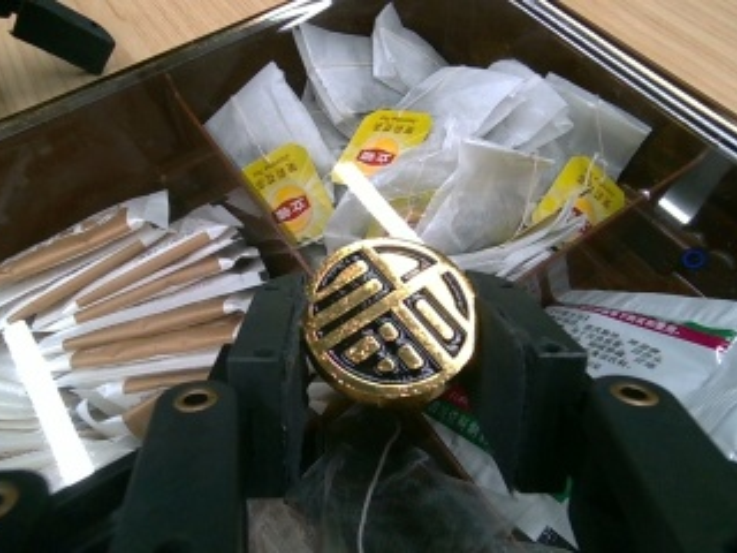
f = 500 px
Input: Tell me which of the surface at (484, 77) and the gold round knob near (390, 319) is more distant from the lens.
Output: Farther: the surface at (484, 77)
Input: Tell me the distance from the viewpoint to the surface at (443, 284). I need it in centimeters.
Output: About 9.3 centimeters.
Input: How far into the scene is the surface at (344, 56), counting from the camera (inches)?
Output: 7.2 inches, roughly.
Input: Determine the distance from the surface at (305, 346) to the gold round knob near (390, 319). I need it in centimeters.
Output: Around 1.6 centimeters.
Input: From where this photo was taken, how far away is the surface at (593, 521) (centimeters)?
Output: Looks like 6.9 centimeters.
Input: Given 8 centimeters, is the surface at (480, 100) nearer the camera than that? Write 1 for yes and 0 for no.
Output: 0
